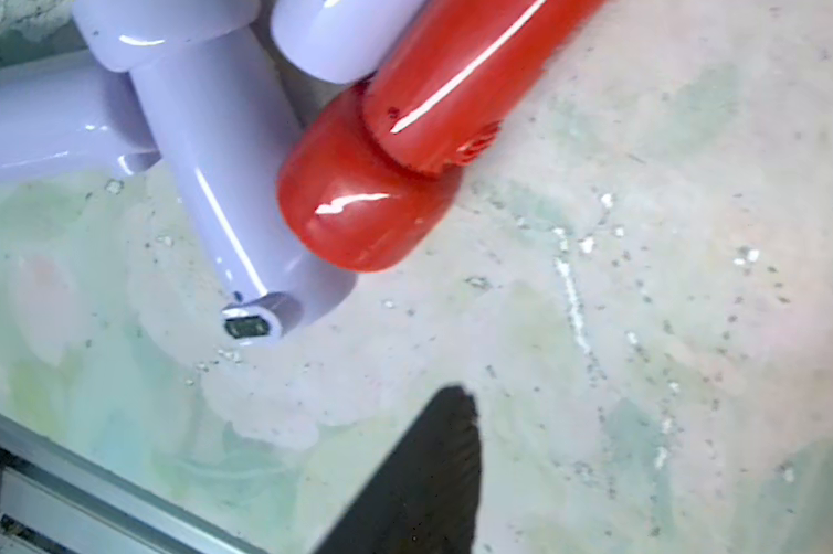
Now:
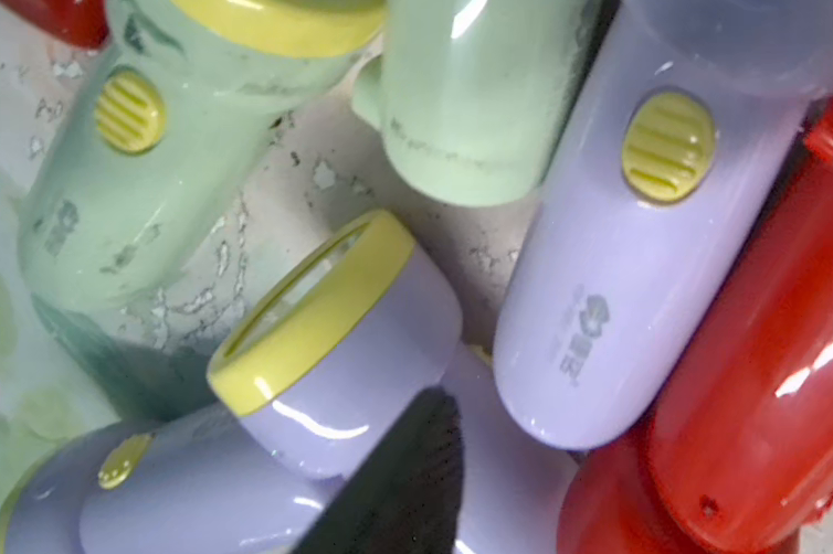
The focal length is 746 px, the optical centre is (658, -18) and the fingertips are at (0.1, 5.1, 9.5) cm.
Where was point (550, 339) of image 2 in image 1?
out of view
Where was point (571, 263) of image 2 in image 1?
out of view
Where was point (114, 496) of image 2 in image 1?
out of view
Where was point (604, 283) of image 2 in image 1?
out of view
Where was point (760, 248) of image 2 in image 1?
out of view
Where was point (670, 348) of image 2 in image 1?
[399, 14]
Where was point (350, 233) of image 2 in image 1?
out of view
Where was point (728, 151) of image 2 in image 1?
out of view
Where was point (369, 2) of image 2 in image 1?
out of view
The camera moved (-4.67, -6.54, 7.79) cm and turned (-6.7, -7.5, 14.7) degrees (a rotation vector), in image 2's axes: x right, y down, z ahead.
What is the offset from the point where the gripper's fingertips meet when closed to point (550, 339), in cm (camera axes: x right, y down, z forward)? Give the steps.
In image 1: out of view, so can't triangulate
Estimated depth ≈ 13.6 cm
Right of the camera ≈ -2.0 cm
Down from the camera ≈ 6.1 cm
Offset = (right, down, depth) - fingertips = (-2.0, 6.1, 13.6) - (0.1, 5.1, 9.5) = (-2.1, 1.0, 4.1) cm
Between the fingers? no
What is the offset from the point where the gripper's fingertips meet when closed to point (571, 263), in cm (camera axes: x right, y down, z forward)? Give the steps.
In image 1: out of view, so can't triangulate
Estimated depth ≈ 12.9 cm
Right of the camera ≈ -1.5 cm
Down from the camera ≈ 4.5 cm
Offset = (right, down, depth) - fingertips = (-1.5, 4.5, 12.9) - (0.1, 5.1, 9.5) = (-1.6, -0.6, 3.4) cm
Between the fingers? no
